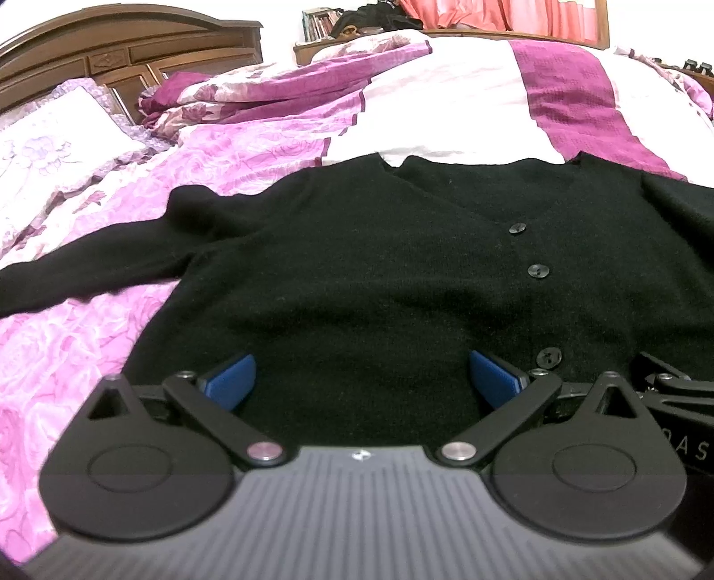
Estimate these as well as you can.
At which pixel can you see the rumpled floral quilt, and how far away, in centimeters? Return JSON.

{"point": [250, 89], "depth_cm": 68.9}

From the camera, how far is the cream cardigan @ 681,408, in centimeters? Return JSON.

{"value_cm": null}

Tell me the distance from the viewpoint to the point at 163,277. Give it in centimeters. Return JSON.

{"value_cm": 22.7}

